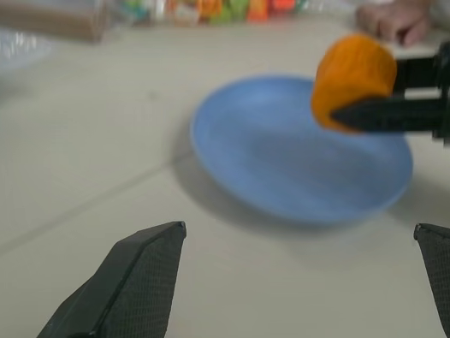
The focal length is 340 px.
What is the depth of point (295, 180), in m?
0.275
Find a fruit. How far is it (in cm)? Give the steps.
Pixel: (354, 74)
Edge pixels: (316, 120), (382, 45)
Apparent size = √((382 - 316)² + (120 - 45)²) = 100 px
True size ≈ 6.4 cm
Depth = focal length · true size / apparent size = 340 · 6.4 / 100 = 21.8 cm
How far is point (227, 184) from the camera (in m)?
0.248
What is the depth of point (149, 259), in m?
0.076
